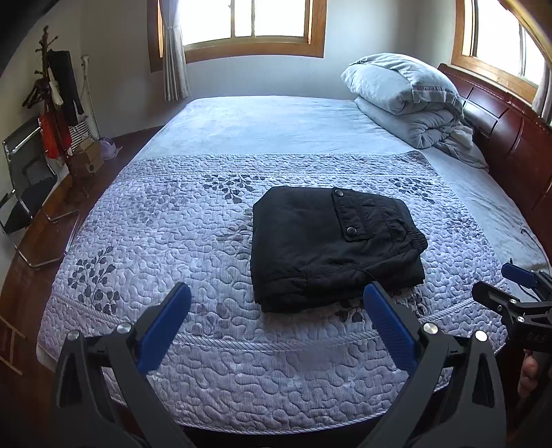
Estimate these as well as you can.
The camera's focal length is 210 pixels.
Input: The point at <258, 385> and the point at <250, 164>: which is further from the camera?
Output: The point at <250, 164>.
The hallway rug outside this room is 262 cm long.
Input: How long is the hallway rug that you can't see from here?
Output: 262 cm
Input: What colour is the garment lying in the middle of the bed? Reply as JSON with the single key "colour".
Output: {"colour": "black"}
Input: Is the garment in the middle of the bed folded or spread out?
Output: Folded.
Input: In the actual world, the folded grey duvet near <404, 100> is how far from the bed near <138, 241>?
Output: 123.3 centimetres.
Input: Nearer to camera: the bed near <138, 241>, or the folded grey duvet near <404, 100>?
Output: The bed.
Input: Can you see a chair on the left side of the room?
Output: Yes, there is one.
Input: Is the point at <284, 46> more than 400 centimetres from where the picture was taken?
Output: No.
